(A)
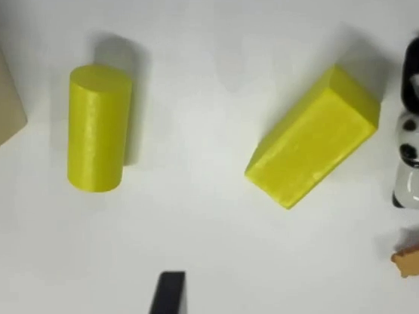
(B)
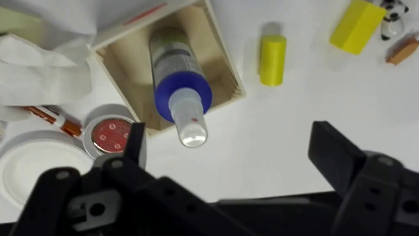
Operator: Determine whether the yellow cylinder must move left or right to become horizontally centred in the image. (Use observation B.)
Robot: left
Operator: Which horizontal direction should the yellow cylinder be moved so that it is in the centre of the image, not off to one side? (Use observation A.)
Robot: right
